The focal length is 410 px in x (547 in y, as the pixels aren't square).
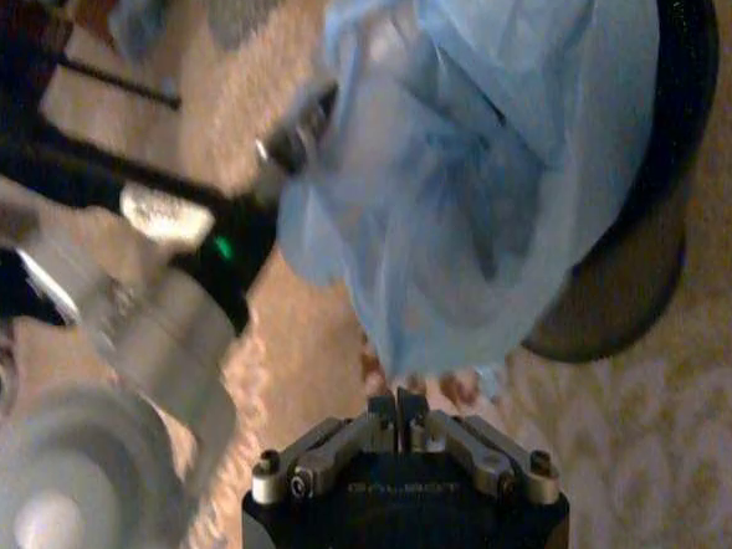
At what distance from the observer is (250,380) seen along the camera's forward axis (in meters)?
0.703

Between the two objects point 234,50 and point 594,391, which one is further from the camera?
point 234,50

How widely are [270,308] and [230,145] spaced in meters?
0.340

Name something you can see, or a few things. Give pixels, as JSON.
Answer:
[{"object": "trash bin", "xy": [645, 255]}]

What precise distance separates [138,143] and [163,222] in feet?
1.319

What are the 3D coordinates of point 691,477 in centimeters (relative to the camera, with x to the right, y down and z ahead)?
(30.4, 14.2, 37.2)

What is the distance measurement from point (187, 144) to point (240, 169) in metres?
0.232

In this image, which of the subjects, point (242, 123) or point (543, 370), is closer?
point (543, 370)

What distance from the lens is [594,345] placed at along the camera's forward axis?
1.326ft

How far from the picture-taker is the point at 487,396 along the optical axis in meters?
0.484

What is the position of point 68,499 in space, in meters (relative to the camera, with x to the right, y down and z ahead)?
(-0.146, 0.083, 0.199)

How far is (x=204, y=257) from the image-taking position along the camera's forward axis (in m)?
0.300

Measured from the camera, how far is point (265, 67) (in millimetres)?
895

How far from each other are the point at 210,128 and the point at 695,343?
94.0 cm

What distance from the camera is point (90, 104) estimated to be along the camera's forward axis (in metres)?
1.389

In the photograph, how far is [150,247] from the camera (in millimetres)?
970

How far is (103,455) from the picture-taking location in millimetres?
210

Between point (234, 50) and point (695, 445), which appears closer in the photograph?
point (695, 445)
